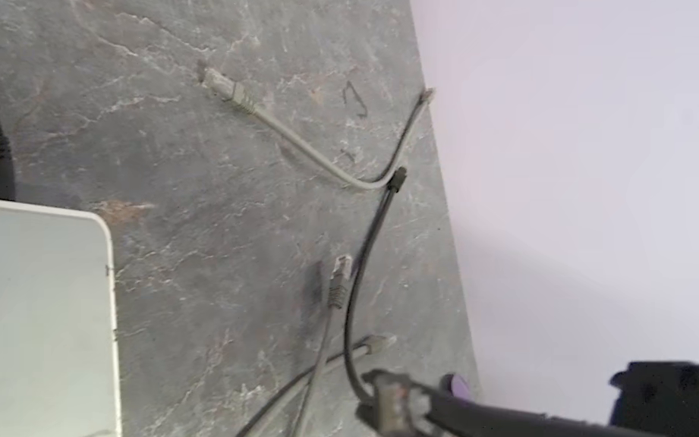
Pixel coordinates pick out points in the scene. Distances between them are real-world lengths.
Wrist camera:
**Question:** Find the distance between point (36, 0) and point (677, 388).
**Answer:** 27.9 centimeters

**Question:** Find the distance between point (19, 140) and point (533, 327).
**Answer:** 65.3 centimeters

**Question:** Find the distance between point (174, 243) and point (569, 271).
**Answer:** 56.6 centimeters

